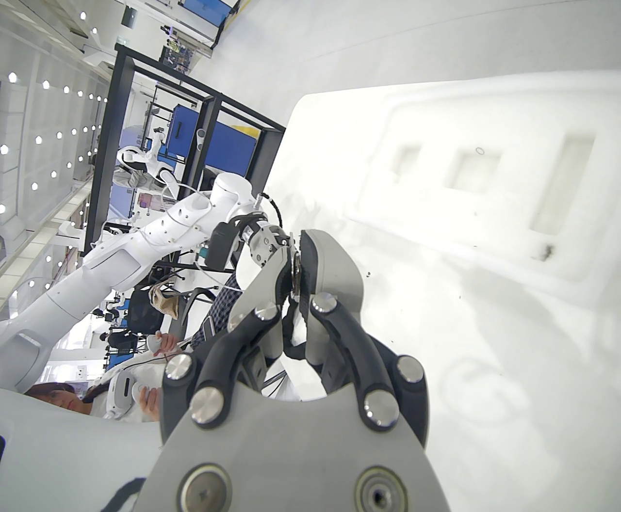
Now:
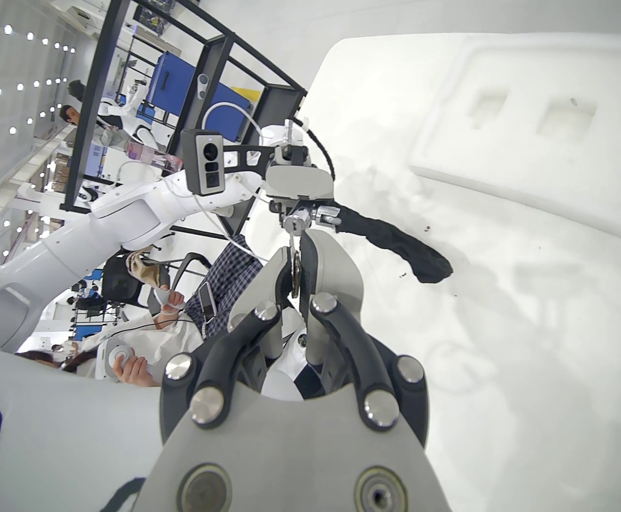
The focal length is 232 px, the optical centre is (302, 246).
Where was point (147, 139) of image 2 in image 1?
[169, 179]
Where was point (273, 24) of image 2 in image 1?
[274, 66]
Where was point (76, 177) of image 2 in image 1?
[94, 224]
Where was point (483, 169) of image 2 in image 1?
[402, 222]
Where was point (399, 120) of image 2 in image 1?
[346, 171]
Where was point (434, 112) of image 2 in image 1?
[364, 167]
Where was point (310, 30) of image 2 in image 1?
[306, 70]
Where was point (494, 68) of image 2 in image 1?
[410, 123]
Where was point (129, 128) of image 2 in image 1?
[152, 171]
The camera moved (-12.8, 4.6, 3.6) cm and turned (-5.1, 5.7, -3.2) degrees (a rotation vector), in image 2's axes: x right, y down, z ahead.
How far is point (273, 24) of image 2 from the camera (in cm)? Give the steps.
Match in image 1: (274, 66)
Lens distortion: too large to triangulate
Depth ≈ 213.0 cm
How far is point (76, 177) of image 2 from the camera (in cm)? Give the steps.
Match in image 1: (94, 224)
Lens distortion: too large to triangulate
Depth ≈ 74.4 cm
